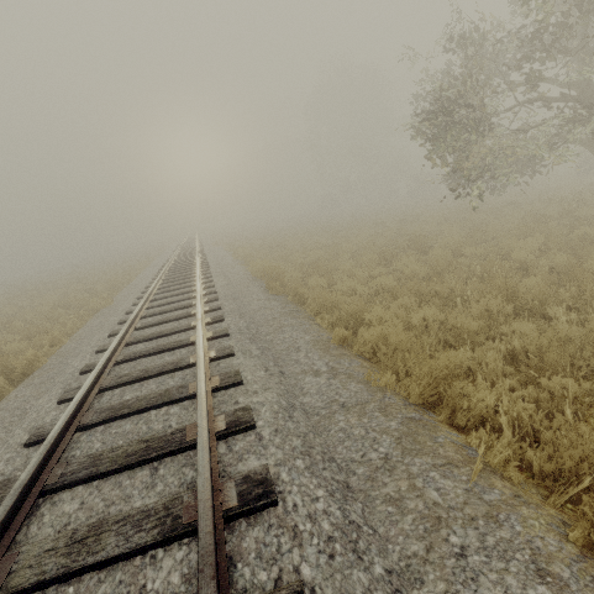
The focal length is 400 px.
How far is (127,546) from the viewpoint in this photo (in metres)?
2.80

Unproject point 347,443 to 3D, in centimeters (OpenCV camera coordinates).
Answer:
(46, 132, 375)

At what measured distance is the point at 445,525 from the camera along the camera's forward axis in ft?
8.98

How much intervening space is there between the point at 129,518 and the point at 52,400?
351 centimetres

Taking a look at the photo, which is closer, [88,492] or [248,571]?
[248,571]

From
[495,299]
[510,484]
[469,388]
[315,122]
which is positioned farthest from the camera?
[315,122]

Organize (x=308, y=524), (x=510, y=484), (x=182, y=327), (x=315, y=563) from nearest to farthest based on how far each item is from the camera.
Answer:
(x=315, y=563), (x=308, y=524), (x=510, y=484), (x=182, y=327)

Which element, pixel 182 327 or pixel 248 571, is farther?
pixel 182 327

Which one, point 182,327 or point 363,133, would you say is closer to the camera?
point 182,327

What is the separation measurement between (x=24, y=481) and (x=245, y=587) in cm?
228

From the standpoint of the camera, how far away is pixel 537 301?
653 centimetres

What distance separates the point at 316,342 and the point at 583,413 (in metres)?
3.50

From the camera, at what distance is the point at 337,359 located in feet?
18.7

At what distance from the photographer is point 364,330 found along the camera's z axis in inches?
267

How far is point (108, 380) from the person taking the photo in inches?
232

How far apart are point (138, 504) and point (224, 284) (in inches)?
373

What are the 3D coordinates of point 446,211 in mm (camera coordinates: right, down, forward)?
(8560, -4970, 22435)

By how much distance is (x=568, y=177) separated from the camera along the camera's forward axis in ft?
94.8

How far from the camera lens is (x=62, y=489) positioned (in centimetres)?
363

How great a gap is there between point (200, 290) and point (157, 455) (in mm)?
8097

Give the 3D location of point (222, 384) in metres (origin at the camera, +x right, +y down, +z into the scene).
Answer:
(-0.92, 1.06, 5.00)

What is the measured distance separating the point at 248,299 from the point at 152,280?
7504mm
